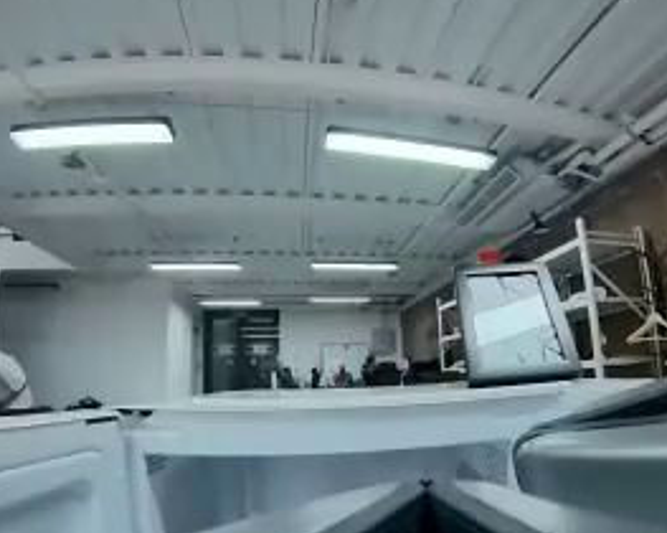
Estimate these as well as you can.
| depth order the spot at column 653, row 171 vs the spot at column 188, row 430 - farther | The spot at column 653, row 171. |
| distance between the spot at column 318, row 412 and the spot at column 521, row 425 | 15 centimetres. |
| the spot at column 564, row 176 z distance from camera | 265 centimetres. |
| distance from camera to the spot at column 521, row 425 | 25 centimetres. |
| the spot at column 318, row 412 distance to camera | 26 centimetres. |
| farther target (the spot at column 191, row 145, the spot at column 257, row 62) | The spot at column 191, row 145. |
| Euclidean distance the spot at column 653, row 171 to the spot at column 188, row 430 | 312 centimetres. |
